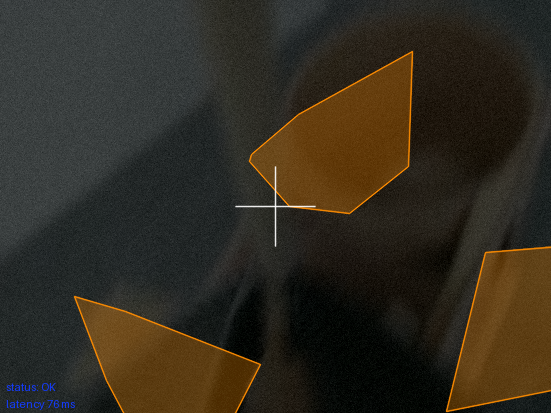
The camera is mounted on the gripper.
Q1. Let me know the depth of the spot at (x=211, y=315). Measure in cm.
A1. 11.5cm

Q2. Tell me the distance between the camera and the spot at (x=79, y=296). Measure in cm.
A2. 41.4cm

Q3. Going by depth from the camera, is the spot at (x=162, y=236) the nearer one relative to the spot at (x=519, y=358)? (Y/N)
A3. N

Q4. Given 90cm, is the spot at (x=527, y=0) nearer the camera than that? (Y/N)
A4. Y

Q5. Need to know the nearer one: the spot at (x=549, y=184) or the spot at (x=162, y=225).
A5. The spot at (x=549, y=184)

